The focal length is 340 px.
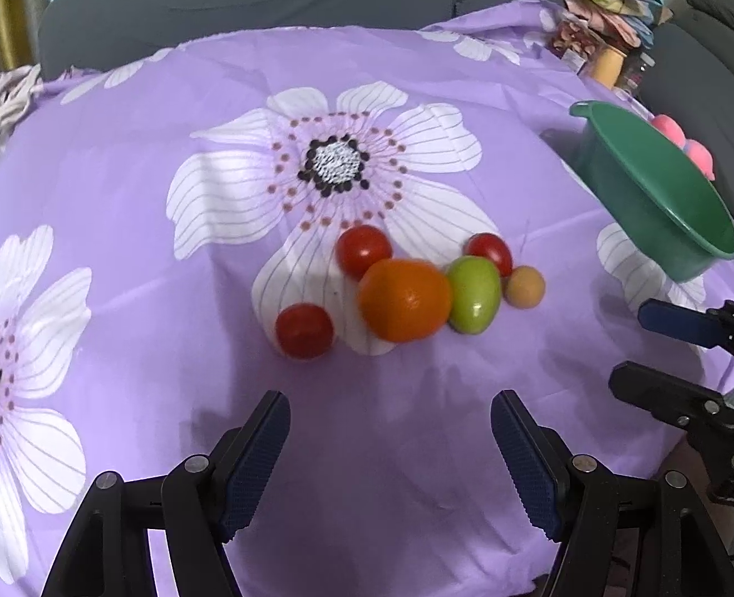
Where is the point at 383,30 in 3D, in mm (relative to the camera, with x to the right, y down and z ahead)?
(16, -422, 421)

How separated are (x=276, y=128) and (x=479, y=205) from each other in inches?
5.95

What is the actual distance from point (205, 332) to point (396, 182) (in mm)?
155

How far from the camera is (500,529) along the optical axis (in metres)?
0.110

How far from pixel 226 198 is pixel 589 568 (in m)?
0.223

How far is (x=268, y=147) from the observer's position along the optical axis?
8.13 inches

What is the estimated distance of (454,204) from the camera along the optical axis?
0.737 ft

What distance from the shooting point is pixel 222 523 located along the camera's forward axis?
0.194 feet

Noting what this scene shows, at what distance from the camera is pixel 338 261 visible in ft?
0.603

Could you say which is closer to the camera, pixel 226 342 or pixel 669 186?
pixel 226 342

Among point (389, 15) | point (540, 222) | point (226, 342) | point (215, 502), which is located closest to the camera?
point (215, 502)

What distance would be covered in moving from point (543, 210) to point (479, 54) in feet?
1.180

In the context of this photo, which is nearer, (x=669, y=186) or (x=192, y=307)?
(x=192, y=307)

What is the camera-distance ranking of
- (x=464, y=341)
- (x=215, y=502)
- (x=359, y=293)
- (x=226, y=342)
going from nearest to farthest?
(x=215, y=502), (x=226, y=342), (x=359, y=293), (x=464, y=341)

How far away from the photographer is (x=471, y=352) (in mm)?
178

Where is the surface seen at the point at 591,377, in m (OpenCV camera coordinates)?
(0.131, 0.047, 0.167)

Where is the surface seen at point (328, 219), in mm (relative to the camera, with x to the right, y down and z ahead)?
(-24, -49, 207)

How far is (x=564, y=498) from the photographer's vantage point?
60 millimetres

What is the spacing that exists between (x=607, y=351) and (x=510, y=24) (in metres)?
0.629

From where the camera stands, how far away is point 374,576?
0.099m

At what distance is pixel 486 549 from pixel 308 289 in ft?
0.499

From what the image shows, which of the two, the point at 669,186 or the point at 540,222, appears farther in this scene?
the point at 669,186

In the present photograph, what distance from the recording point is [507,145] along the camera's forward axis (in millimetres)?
247
